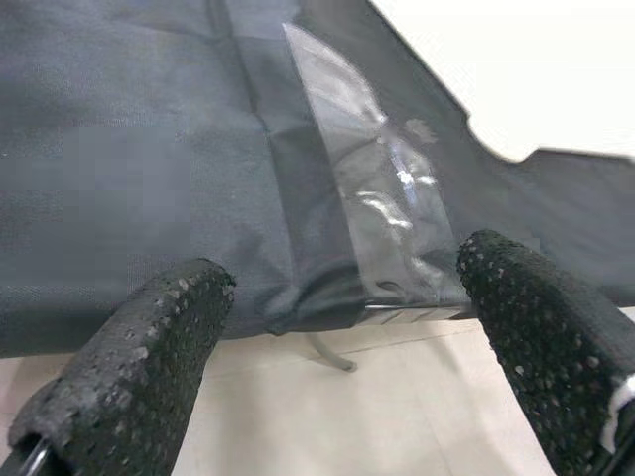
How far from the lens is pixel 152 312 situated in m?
0.068

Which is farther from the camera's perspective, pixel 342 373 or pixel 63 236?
pixel 342 373

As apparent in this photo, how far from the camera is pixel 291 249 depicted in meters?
0.163

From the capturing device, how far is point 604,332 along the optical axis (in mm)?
61

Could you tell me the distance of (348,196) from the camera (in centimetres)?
19.1

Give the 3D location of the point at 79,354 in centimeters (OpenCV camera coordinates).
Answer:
(-3.8, 1.8, 6.2)

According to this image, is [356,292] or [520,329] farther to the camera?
[356,292]

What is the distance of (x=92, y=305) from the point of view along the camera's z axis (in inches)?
4.95

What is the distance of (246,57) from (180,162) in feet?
0.291

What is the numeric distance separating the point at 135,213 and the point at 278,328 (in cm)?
6.7

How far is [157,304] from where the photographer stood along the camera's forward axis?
0.231 feet

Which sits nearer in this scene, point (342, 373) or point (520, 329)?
point (520, 329)

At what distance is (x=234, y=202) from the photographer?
0.166m

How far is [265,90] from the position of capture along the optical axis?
0.211 metres

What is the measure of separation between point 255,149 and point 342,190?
0.045 metres

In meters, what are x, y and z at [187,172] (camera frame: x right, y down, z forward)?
(-0.055, -0.027, 0.165)

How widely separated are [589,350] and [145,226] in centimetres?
13.6

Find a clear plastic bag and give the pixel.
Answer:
(387,228)
